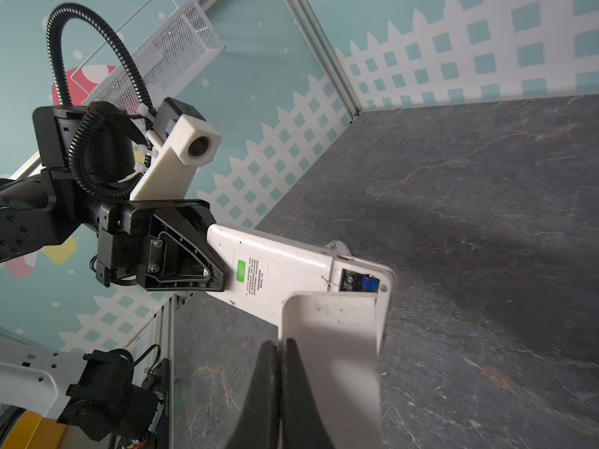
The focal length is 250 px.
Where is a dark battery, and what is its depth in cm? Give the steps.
Pixel: (355, 281)
Opposite edges: (341, 280), (378, 286)
Size in pixels = √((378 - 341)² + (286 - 280)²) = 37 px
True size ≈ 2.1 cm
Distance from the camera = focal length · true size / size in pixels = 250 · 2.1 / 37 = 14.2 cm
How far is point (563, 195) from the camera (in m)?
0.259
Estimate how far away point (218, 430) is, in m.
0.343
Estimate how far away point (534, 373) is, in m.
0.196
